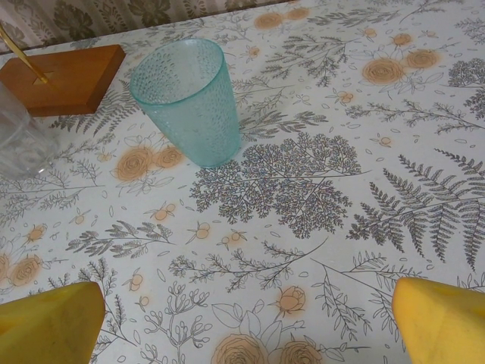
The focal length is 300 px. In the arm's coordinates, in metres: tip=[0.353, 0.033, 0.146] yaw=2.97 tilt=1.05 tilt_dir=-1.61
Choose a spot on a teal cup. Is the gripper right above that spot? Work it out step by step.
Teal cup: pixel (187, 101)
Where the gripper would land: (289, 341)
Gap right in the picture ≈ -0.046 m
Gap up in the picture ≈ 0.138 m
Picture right, in the arm's axes = (cos(yaw), sin(yaw)) = (cos(2.97), sin(2.97)) = (-0.985, 0.171)
Picture up, in the arm's axes = (-sin(yaw), cos(yaw)) = (-0.171, -0.985)
Move = gap right * picture right + gap up * picture up = -0.046 * (-0.985, 0.171) + 0.138 * (-0.171, -0.985) = (0.022, -0.144) m
Target = tip + move = (0.353, 0.033) + (0.022, -0.144) = (0.375, -0.111) m
Length of the move = sqrt(0.022^2 + (-0.144)^2) = 0.146 m
Lined up (within 0.02 m)? 0.146 >= 0.02, so no
